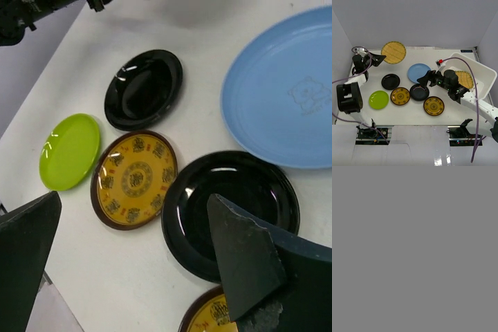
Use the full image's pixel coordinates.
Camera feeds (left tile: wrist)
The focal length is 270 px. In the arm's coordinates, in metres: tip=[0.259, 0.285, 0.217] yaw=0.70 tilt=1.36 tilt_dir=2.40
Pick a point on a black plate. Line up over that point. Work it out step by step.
Black plate: at (241, 186)
Where the gripper would land: (233, 249)
Error right in the picture ≈ 0.020 m
Error up in the picture ≈ 0.069 m
Picture right, in the arm's axes = (cos(yaw), sin(yaw)) = (cos(0.70), sin(0.70)) = (0.765, 0.644)
Picture up, in the arm's axes = (-sin(yaw), cos(yaw)) = (-0.644, 0.765)
Move = error right · picture right + error up · picture up = 0.020 · (0.765, 0.644) + 0.069 · (-0.644, 0.765) = (-0.029, 0.066) m
Target = tip + move = (0.259, 0.285) + (-0.029, 0.066) = (0.230, 0.351) m
Length of the move = √((-0.029)² + 0.066²) = 0.072 m
Lined up to begin with (within 0.02 m)? 0.072 ≥ 0.02, so no
